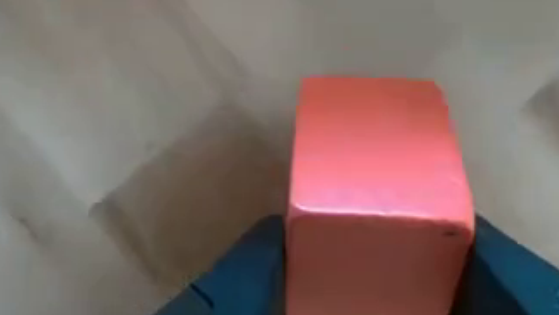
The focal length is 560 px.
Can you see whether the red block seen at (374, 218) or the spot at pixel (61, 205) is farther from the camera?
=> spot at pixel (61, 205)
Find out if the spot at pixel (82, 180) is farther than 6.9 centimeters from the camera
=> Yep.
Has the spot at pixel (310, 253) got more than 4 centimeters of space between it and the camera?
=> Yep.
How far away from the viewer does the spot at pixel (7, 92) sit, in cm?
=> 12
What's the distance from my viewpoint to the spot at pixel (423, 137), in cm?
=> 10
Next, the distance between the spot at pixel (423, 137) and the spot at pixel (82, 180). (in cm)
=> 7
